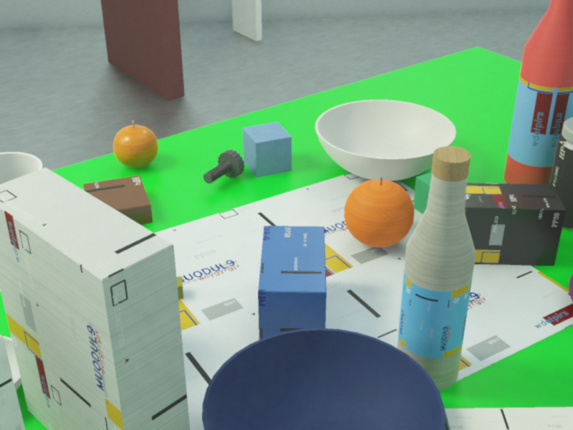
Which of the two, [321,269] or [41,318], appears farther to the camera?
[321,269]

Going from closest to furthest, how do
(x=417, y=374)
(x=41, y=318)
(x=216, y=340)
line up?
(x=41, y=318) → (x=417, y=374) → (x=216, y=340)

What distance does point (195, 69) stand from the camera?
3357mm

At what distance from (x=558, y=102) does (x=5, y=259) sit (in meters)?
0.696

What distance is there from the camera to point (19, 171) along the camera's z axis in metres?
0.920

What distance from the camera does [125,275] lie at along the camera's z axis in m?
0.521

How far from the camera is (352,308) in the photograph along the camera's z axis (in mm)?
850

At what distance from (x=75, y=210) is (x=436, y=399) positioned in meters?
0.323

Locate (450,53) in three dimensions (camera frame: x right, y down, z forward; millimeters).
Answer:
(727, -714, 3527)

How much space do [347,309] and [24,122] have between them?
2.332 metres

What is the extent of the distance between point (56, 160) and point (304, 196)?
5.826 feet

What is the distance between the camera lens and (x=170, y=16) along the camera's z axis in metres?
2.928

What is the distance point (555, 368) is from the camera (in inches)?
30.33

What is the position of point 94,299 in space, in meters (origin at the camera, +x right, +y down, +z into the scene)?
(-0.126, 0.055, 0.526)

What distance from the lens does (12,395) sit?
57.8 cm

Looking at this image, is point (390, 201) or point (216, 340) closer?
point (216, 340)

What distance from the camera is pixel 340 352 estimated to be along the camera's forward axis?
0.724 metres

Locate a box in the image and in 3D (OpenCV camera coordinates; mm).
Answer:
(514, 223), at (254, 9, 889)
